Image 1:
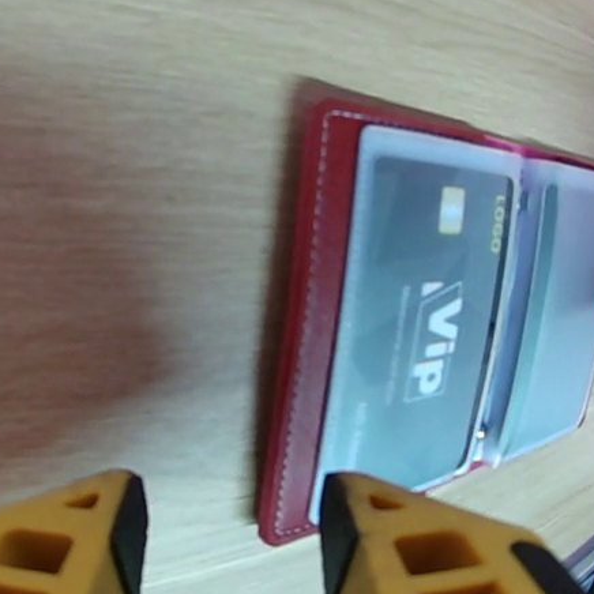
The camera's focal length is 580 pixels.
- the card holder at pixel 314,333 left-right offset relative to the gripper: Right by 0.7 inches.
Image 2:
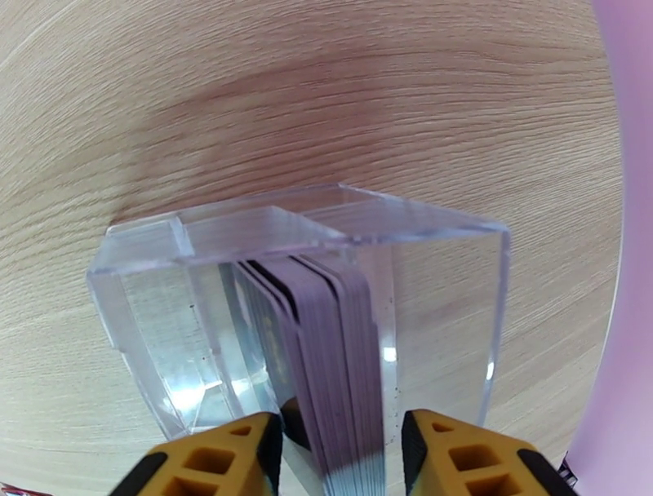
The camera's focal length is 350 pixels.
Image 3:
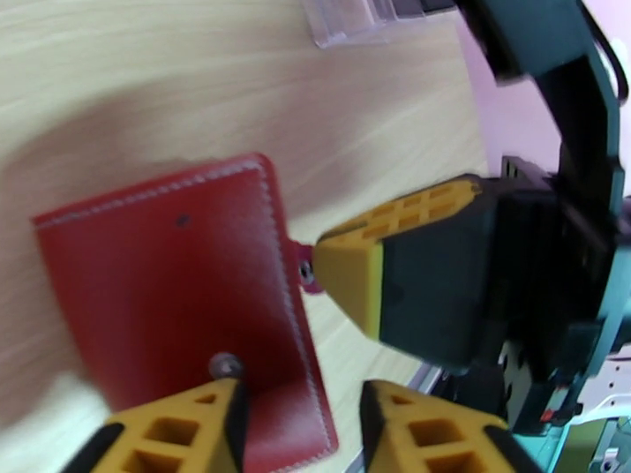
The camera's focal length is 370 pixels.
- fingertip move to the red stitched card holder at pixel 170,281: Left by 1.5 inches, up by 0.9 inches and forward by 0.7 inches.
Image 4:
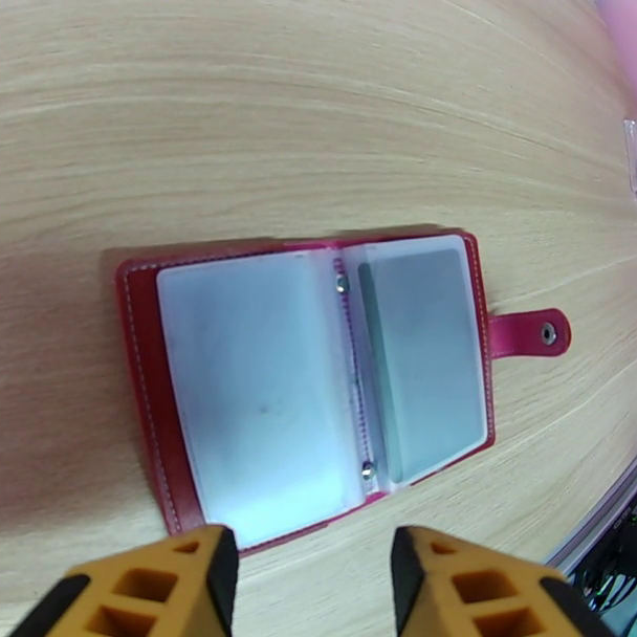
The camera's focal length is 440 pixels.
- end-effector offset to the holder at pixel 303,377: Left by 0.1 inches, up by 0.1 inches and forward by 2.5 inches.
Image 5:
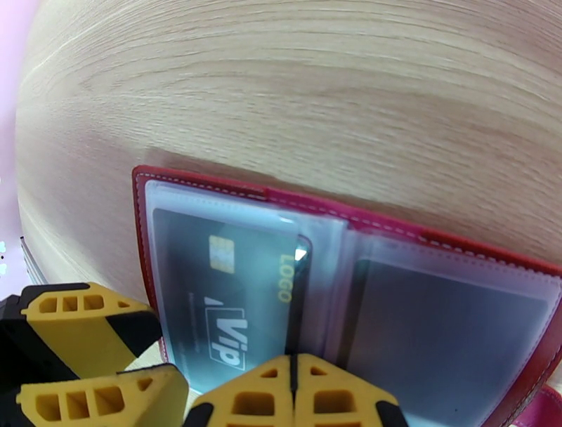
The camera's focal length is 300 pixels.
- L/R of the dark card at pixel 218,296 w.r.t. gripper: Left.
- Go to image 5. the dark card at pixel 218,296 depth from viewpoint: 3.7 inches.
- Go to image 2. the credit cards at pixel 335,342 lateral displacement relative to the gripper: Left by 0.1 inches.
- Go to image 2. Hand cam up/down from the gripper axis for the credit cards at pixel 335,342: Up.
